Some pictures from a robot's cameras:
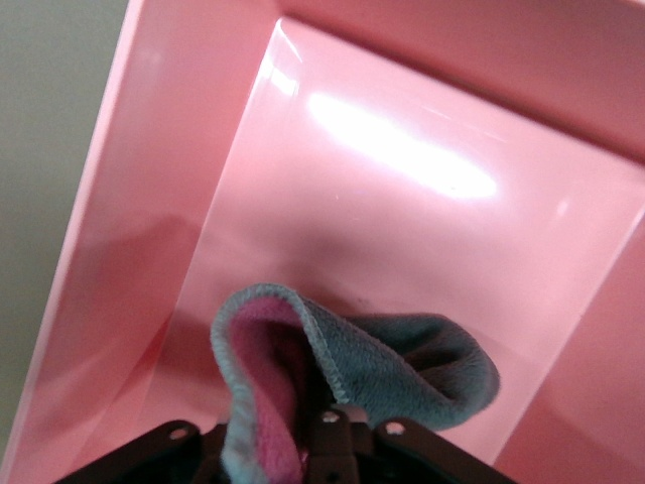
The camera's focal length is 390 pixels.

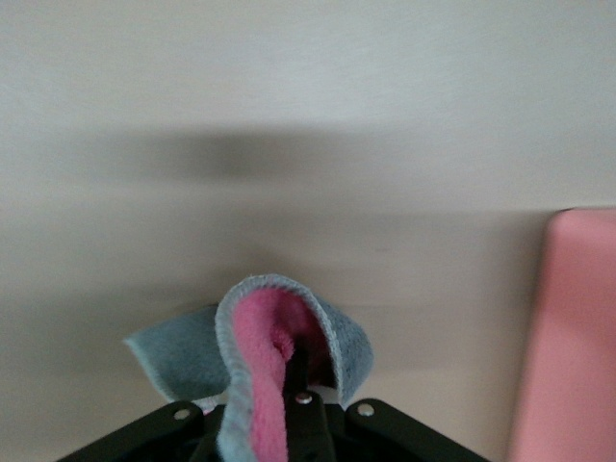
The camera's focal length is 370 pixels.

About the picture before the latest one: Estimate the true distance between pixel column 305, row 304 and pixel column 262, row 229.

9.6 centimetres

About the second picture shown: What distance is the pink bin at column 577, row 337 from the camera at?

20.8 centimetres

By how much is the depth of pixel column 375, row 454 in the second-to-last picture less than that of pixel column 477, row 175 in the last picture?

13.5 centimetres

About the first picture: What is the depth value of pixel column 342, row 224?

22.5 centimetres

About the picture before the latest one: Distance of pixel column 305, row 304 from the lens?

14.3 centimetres

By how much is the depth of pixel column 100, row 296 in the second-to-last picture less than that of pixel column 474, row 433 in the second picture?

13.2 centimetres

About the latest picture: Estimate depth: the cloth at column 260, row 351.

12.6 centimetres

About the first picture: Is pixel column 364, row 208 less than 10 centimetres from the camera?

no

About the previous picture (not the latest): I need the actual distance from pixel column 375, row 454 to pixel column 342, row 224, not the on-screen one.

13.7 centimetres

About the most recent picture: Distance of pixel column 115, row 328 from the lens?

27.1 centimetres

